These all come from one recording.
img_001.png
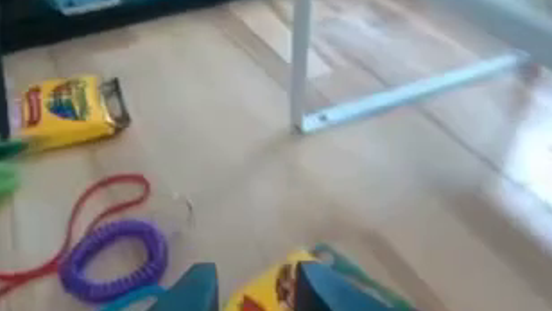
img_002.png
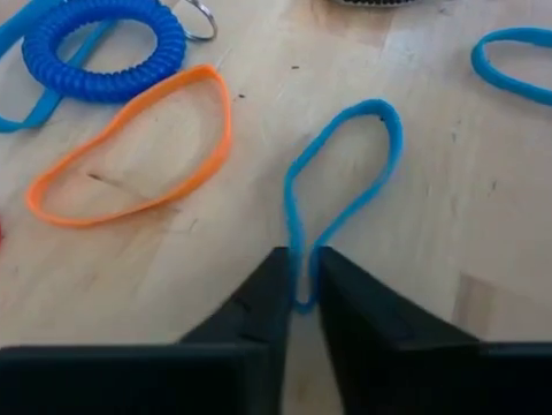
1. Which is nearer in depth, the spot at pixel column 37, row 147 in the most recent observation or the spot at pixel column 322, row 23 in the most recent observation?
the spot at pixel column 37, row 147 in the most recent observation
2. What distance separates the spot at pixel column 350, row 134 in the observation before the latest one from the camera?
38.2 cm
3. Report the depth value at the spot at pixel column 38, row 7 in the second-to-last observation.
47.4 cm
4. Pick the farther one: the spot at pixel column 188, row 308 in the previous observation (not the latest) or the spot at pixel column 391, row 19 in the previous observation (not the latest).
the spot at pixel column 391, row 19 in the previous observation (not the latest)
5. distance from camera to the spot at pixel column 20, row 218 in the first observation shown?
31.3 cm
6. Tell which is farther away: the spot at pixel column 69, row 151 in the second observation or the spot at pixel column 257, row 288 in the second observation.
the spot at pixel column 69, row 151 in the second observation
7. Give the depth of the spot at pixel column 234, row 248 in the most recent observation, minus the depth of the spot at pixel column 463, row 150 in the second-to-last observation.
-26.9 cm
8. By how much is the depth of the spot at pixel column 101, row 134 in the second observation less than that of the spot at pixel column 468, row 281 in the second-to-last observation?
17.6 cm
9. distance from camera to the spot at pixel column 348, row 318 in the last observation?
7.8 cm
